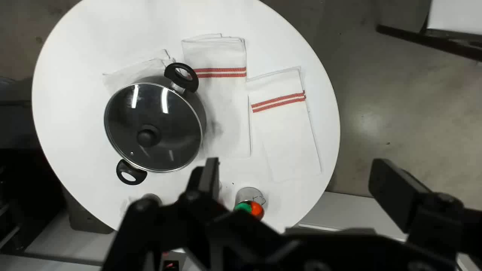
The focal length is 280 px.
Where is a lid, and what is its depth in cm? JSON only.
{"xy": [165, 116], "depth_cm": 65.3}
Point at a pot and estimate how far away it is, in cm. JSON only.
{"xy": [198, 107], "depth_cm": 68.6}
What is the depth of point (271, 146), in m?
0.80
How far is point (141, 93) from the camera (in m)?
0.64
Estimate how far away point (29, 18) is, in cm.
145.2
